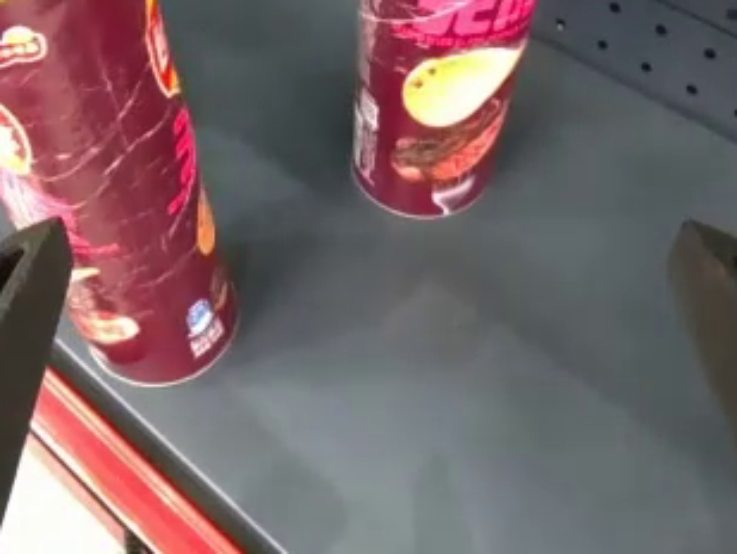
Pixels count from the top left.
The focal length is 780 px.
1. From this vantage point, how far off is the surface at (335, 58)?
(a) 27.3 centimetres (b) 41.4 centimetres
b
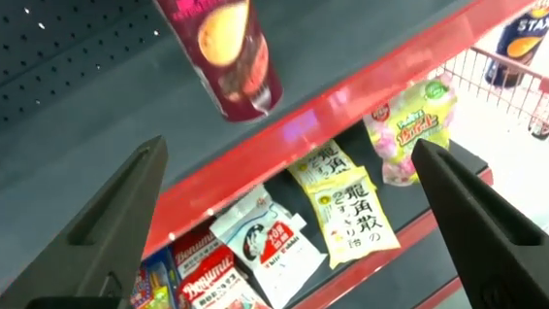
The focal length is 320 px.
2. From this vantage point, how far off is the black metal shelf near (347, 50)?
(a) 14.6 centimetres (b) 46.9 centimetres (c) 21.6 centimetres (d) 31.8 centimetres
d
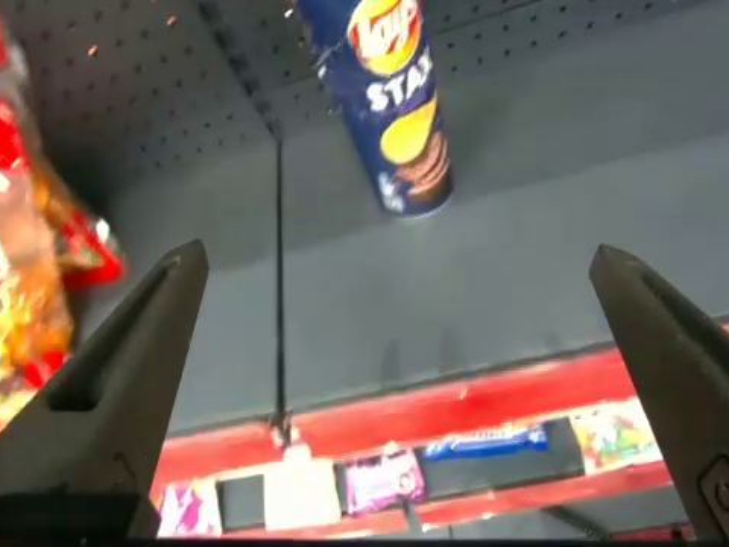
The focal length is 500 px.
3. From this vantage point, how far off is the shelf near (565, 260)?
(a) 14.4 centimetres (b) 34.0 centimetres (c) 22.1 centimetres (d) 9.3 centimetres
b
